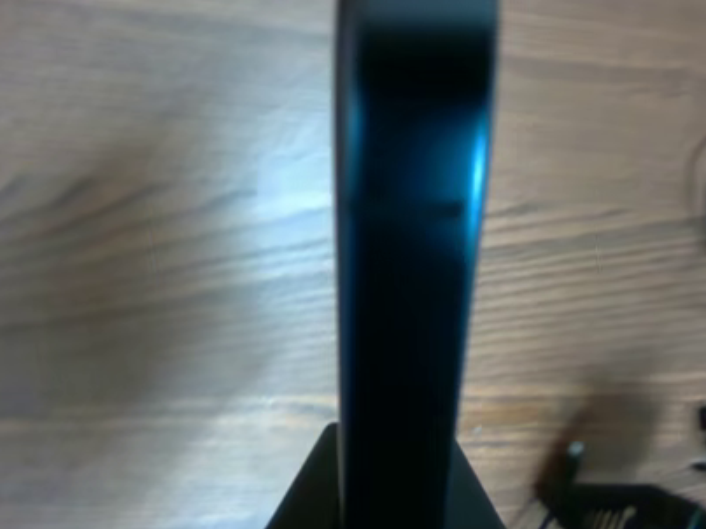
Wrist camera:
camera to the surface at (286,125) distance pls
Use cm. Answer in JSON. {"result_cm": 32.2}
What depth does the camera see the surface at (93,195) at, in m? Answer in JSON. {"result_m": 0.299}
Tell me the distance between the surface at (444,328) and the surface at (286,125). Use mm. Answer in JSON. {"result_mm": 292}
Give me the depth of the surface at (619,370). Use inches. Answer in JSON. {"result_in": 15.7}
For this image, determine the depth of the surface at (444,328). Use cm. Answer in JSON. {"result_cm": 4.7}
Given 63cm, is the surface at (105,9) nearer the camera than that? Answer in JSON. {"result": true}
